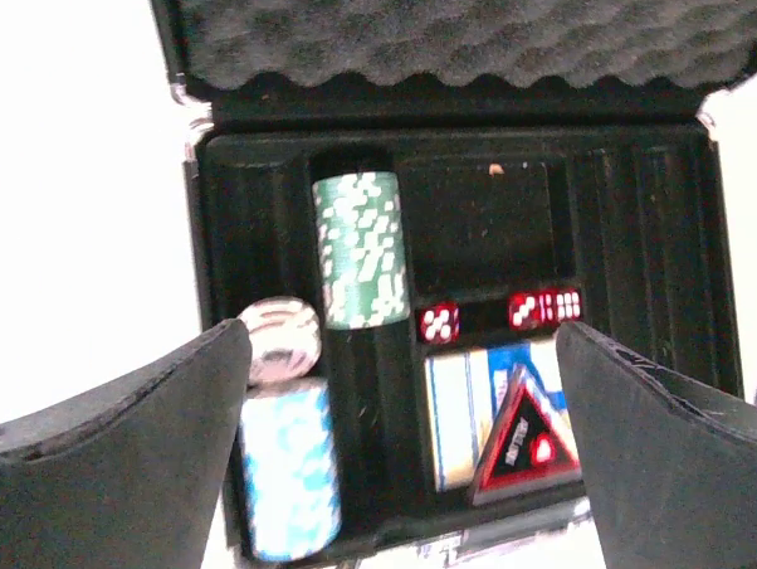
[INFO] the pale chip offset from gripper (L/R) (cm): 5.3 to the left
[INFO] the card box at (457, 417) side-to-side offset from the fingertips (cm): 2.8 to the right
[INFO] the pale chip forward offset from fingertips along the gripper's axis (cm): 4.8
